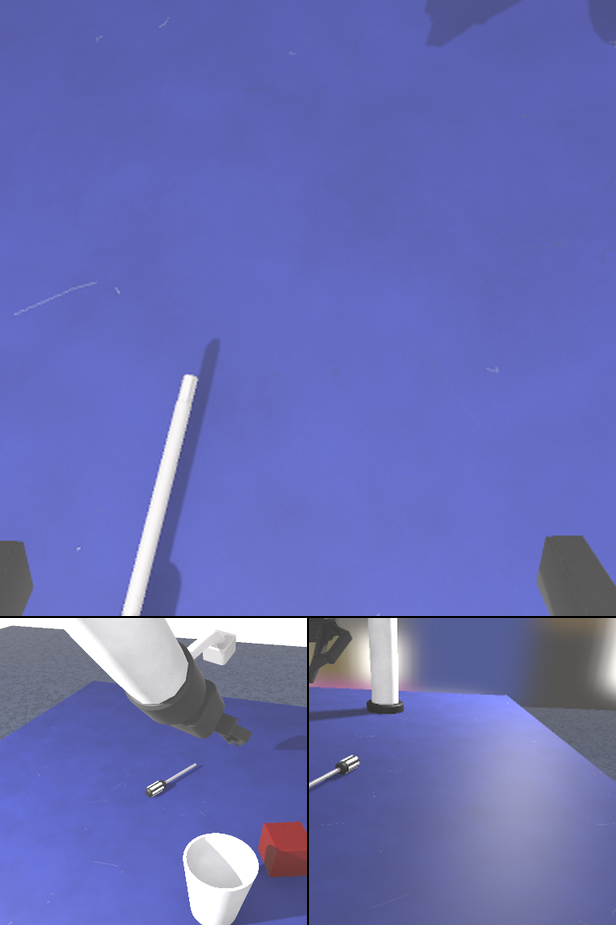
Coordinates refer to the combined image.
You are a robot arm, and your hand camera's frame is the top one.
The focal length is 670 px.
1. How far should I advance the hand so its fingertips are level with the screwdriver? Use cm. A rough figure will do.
10 cm
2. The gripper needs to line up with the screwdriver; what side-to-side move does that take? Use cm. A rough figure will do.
left 4 cm
